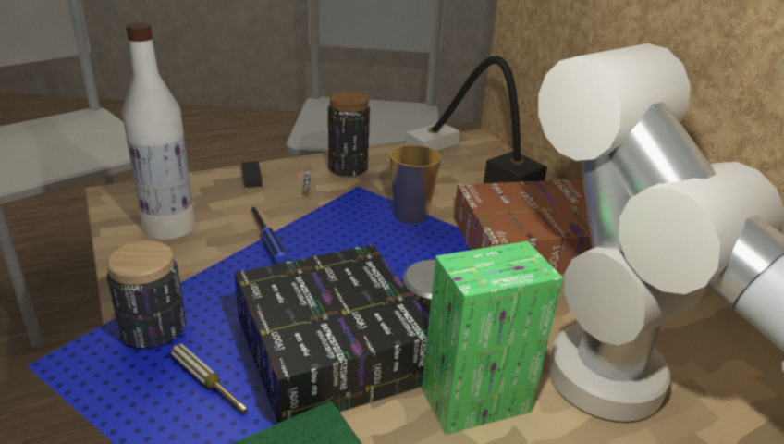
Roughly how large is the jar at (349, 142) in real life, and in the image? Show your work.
Physical span ≈ 15.0 cm
Opposite edges: (349, 91), (349, 177)
Apparent span = 177 - 91 = 86 px
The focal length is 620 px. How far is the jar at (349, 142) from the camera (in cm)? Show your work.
Depth = focal length · physical span / apparent span = 620 · 15.0 / 86 = 108.1 cm
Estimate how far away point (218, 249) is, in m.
0.907
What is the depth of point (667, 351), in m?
0.768
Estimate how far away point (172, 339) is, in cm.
73.0
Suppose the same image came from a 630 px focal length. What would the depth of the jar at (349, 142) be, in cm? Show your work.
Depth = focal length · physical span / apparent span = 630 · 15.0 / 86 = 109.9 cm
